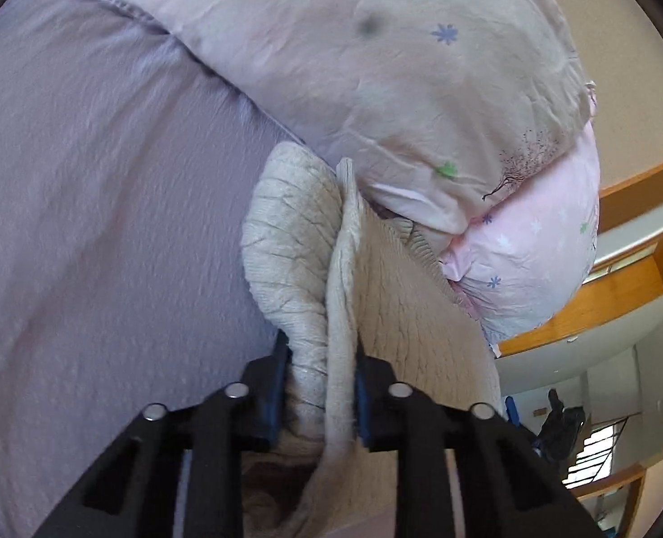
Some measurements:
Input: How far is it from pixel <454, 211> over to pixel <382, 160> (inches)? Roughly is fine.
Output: Best guess: 4 in.
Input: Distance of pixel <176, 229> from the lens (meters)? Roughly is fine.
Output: Pixel <176, 229> sits about 0.10 m away.
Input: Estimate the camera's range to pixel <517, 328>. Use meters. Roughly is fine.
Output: 0.49 m or so.
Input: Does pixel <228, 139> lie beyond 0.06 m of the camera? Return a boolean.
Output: true
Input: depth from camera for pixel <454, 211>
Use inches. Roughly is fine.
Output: Looks like 10 in.
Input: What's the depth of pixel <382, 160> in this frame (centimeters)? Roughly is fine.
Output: 19 cm from the camera.
